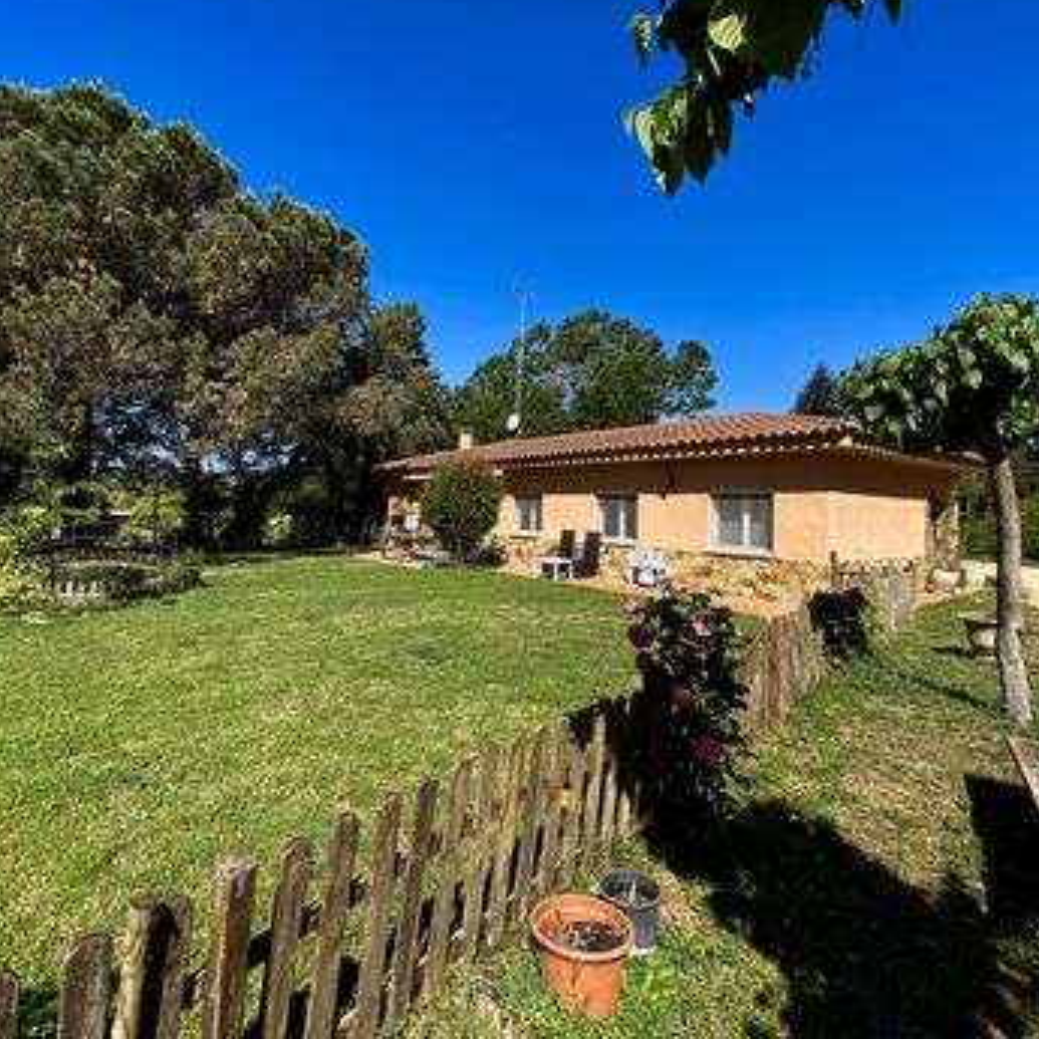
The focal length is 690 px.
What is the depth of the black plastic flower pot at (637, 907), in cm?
281.4
